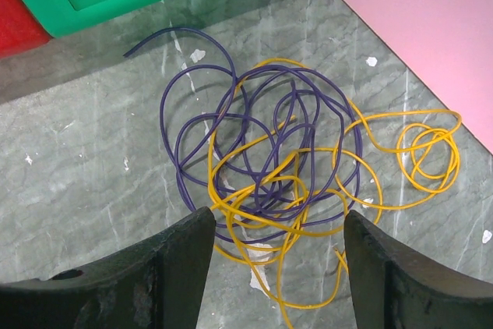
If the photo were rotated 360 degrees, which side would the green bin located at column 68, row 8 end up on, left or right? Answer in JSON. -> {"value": "left"}
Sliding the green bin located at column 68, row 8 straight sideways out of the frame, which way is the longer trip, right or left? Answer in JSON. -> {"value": "right"}
